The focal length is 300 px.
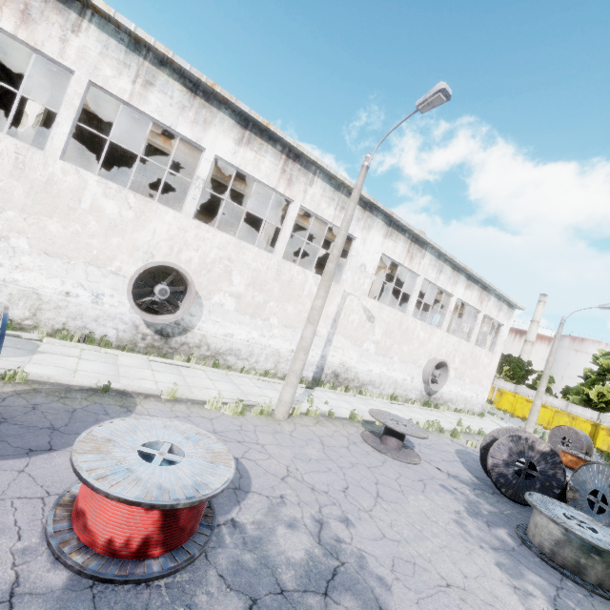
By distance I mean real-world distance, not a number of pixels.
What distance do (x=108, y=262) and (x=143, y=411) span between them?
19.2 feet

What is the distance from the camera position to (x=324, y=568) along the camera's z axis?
4352mm

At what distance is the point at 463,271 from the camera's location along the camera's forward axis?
70.2 feet

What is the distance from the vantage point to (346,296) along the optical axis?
16.1 metres

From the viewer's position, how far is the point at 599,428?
98.5 feet

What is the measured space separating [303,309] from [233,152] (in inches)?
289

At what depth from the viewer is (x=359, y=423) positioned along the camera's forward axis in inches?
472

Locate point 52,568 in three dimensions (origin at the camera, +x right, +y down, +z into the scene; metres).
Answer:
(-2.61, 2.73, 3.16)

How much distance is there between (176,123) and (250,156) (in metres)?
2.82

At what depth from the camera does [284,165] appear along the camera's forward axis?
1316 cm

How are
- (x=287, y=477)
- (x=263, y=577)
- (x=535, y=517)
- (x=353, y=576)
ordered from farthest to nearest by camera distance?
(x=535, y=517)
(x=287, y=477)
(x=353, y=576)
(x=263, y=577)

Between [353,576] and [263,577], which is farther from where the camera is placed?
[353,576]

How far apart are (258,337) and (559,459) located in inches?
441

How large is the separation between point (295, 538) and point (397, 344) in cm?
1538

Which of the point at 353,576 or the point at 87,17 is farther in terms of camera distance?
the point at 87,17

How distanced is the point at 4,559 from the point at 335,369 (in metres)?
14.2

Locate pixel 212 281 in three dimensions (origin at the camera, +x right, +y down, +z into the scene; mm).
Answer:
(-3740, -940, 12273)

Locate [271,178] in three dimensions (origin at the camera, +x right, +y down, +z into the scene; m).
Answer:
(-1.43, -5.35, 12.93)

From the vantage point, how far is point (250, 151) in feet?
40.3

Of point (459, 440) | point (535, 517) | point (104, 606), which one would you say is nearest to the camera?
point (104, 606)

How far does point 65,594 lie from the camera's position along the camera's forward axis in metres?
2.97

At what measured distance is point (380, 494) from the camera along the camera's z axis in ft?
23.0
